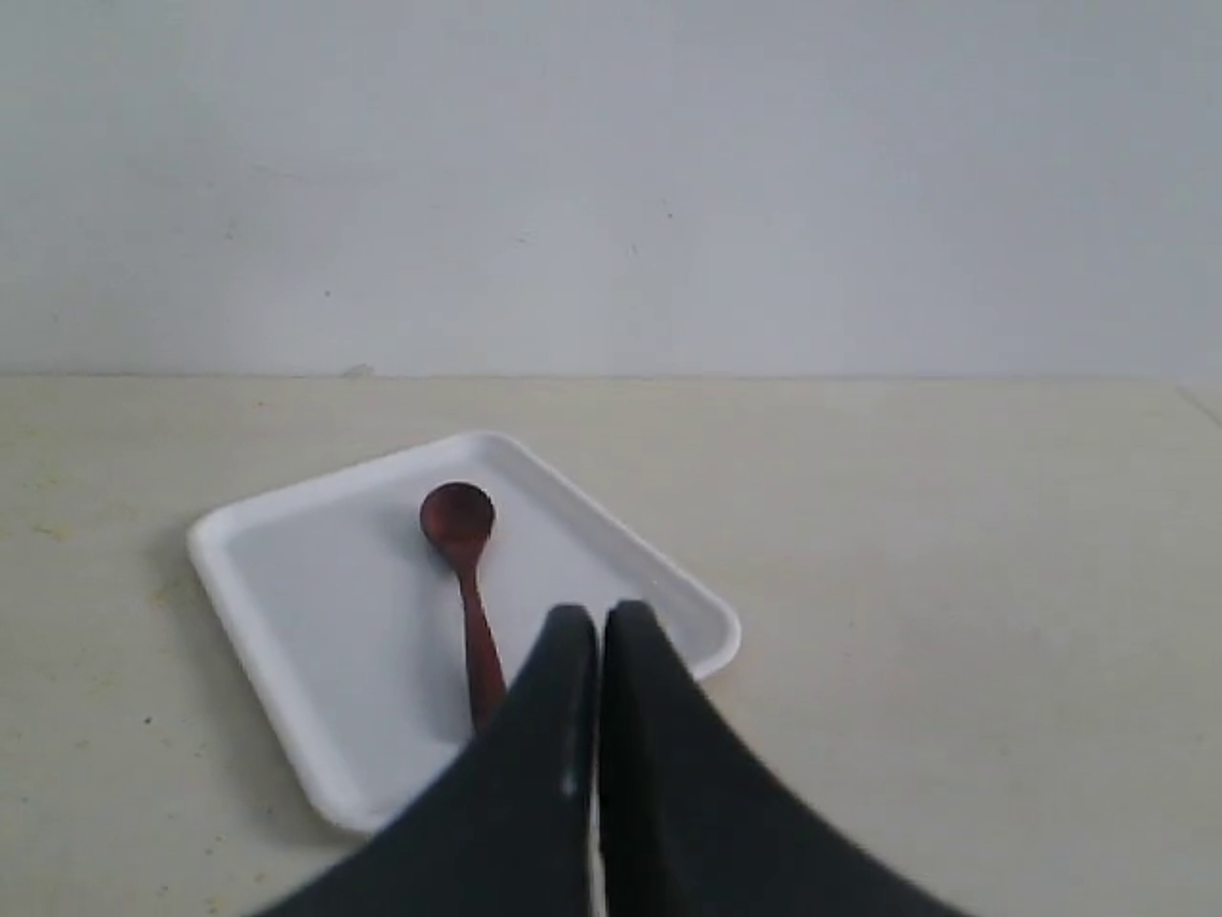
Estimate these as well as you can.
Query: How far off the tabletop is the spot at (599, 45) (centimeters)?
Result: 23.4 centimeters
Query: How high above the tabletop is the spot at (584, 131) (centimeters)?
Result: 18.2 centimeters
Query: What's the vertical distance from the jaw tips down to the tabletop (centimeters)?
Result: 20.7 centimeters
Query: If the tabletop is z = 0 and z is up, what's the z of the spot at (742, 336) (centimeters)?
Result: 3.7 centimeters
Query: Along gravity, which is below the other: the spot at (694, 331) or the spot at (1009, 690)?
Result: the spot at (1009, 690)
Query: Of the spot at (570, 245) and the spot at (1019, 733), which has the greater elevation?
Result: the spot at (570, 245)
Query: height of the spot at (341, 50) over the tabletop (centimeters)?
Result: 23.2 centimeters
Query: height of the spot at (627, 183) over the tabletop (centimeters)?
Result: 14.8 centimeters
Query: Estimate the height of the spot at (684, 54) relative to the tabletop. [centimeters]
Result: 22.8 centimeters
